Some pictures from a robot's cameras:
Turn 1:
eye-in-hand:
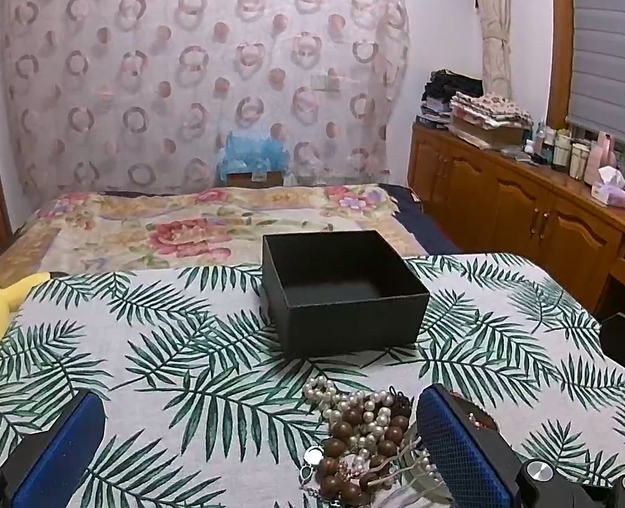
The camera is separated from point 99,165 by 1.93 metres.
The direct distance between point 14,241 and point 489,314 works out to 1.33 metres.
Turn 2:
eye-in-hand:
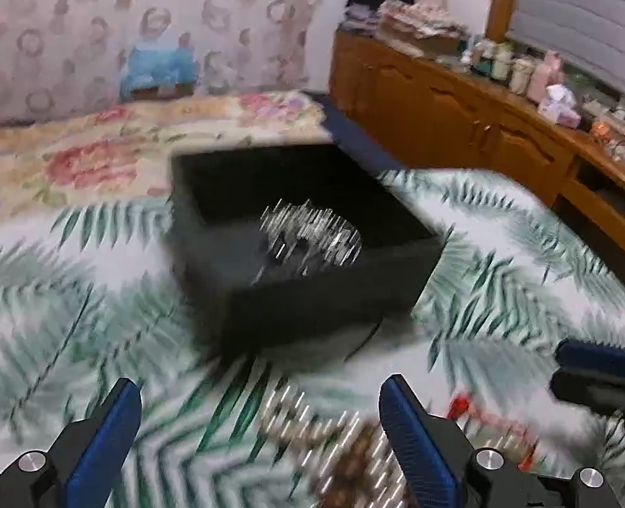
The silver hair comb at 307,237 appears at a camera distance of 0.26 metres.
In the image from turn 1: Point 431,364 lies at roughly 0.33 metres from the camera.
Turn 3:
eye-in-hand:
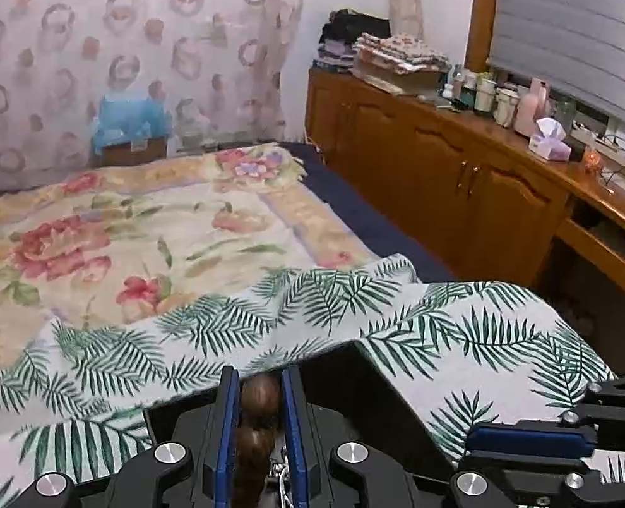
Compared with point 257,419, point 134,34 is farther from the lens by 1.36 metres.
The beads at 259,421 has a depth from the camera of 0.12 metres.
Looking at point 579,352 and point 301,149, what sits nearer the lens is point 579,352.
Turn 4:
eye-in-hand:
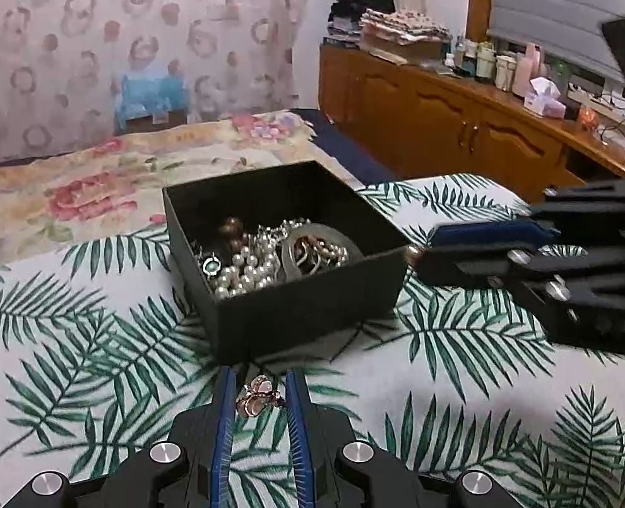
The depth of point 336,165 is 1.17 metres.
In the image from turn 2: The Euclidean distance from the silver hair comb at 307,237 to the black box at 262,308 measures 0.10 metres.
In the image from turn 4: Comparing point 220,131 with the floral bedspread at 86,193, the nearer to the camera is the floral bedspread at 86,193.
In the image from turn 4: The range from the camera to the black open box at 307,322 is 0.23 metres.
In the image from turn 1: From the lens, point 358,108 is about 2.15 metres away.
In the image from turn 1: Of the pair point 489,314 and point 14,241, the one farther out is point 14,241.
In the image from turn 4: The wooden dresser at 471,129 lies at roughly 1.38 metres from the camera.
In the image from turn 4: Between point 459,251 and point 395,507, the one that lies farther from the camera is point 459,251.
